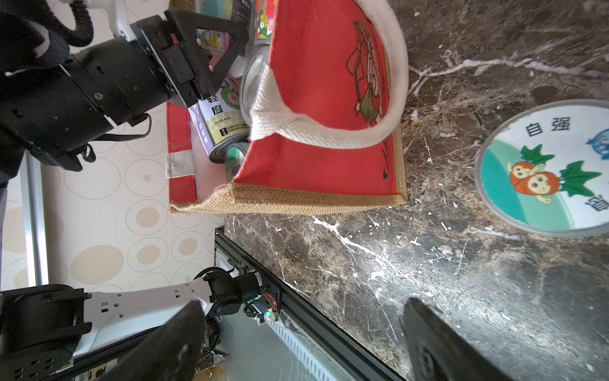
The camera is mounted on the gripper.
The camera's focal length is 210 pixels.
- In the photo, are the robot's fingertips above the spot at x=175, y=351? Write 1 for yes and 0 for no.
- 1
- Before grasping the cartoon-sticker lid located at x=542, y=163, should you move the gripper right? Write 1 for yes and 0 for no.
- 1
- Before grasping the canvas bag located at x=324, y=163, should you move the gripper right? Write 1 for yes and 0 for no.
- 1
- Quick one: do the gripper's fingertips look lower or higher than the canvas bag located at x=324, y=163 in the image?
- lower
